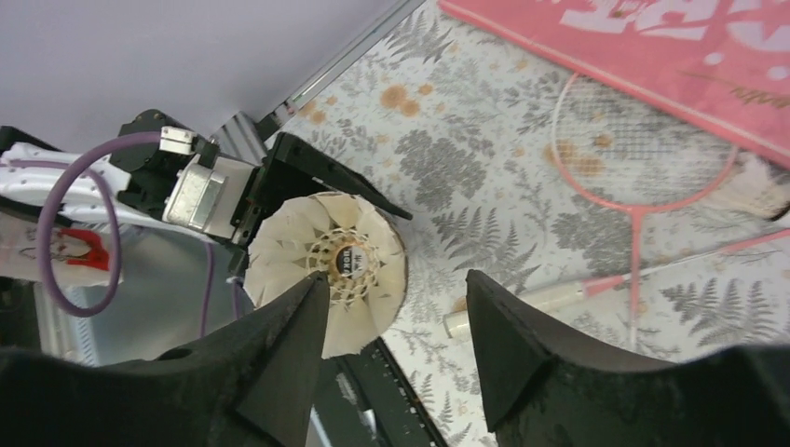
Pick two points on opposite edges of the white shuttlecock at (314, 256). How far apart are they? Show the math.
Actual span ≈ 6.8 cm
Opposite edges: (265, 220), (395, 316)
Span in the image = √((395 - 265)² + (316 - 220)²) = 162 px
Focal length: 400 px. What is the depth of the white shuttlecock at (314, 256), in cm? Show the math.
Depth = focal length · actual span / span in the image = 400 · 6.8 / 162 = 16.8 cm
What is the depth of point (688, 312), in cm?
42.6
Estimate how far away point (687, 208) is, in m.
0.46
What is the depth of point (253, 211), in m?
0.32
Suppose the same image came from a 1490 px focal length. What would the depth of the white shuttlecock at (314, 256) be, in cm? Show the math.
Depth = focal length · actual span / span in the image = 1490 · 6.8 / 162 = 62.5 cm
